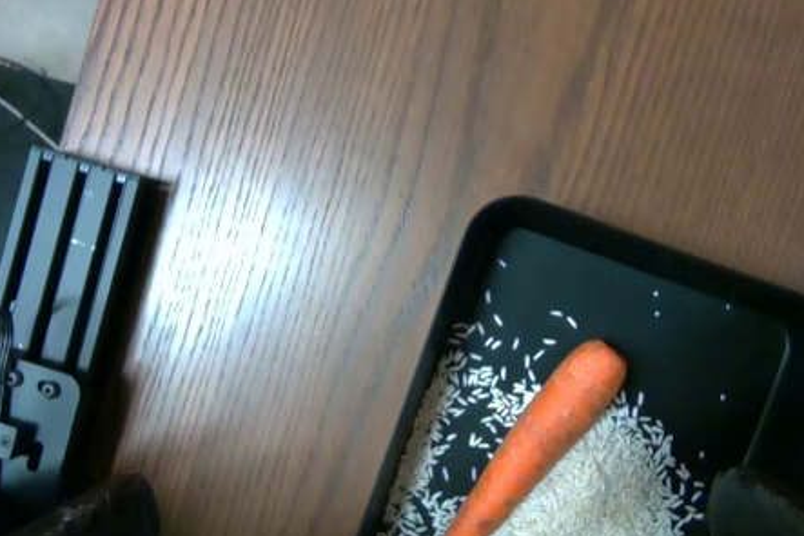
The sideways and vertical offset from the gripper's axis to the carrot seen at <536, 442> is 49 mm to the right and 116 mm down.
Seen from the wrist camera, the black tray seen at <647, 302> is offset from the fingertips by 108 mm to the right.
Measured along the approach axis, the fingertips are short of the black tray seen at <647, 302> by 196 mm.
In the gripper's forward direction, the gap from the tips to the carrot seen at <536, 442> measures 152 mm.
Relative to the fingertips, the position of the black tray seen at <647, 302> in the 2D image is higher.
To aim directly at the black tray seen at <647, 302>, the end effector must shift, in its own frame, down.
